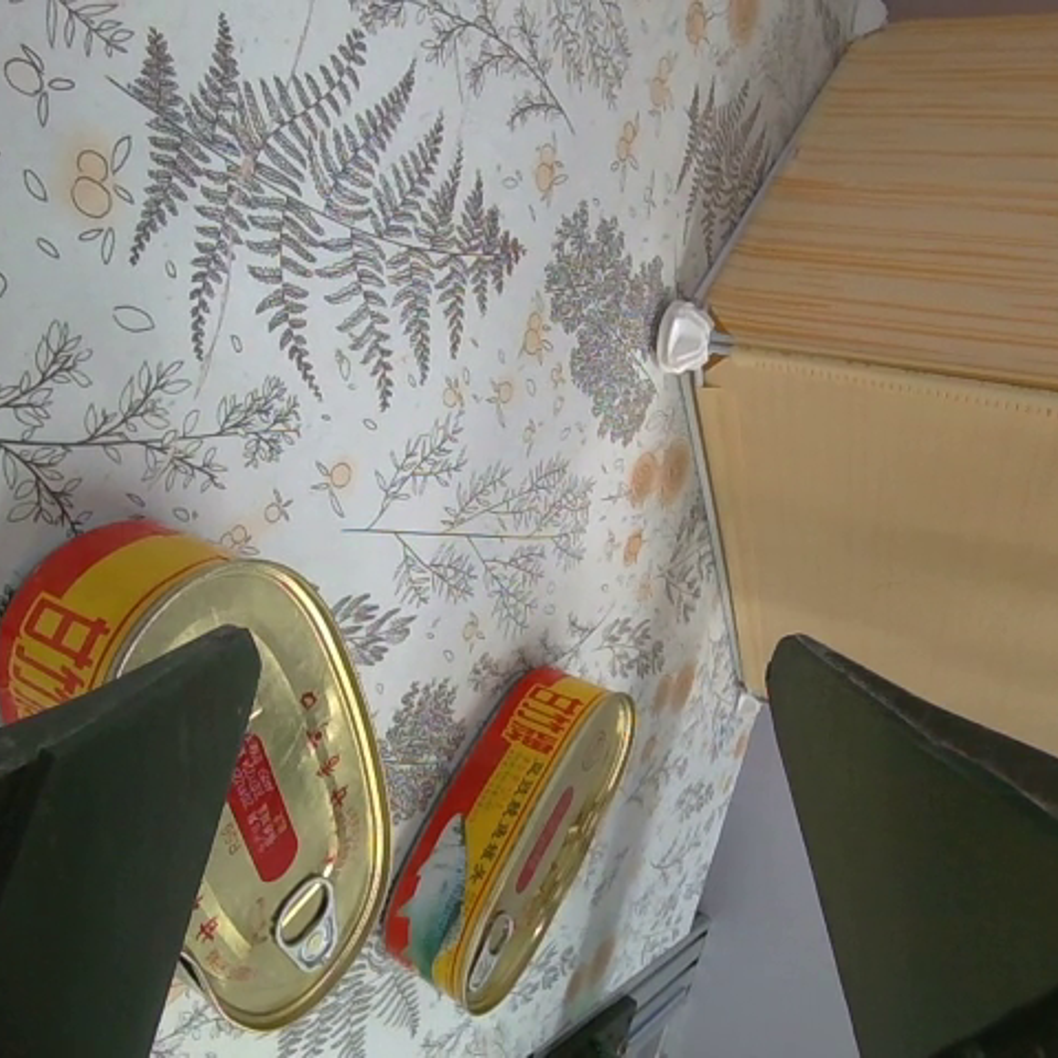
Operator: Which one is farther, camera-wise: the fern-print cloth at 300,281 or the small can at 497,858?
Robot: It's the small can.
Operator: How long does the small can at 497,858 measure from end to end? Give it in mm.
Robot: 135 millimeters, roughly.
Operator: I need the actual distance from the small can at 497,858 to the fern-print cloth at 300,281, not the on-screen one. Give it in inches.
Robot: Roughly 8.9 inches.
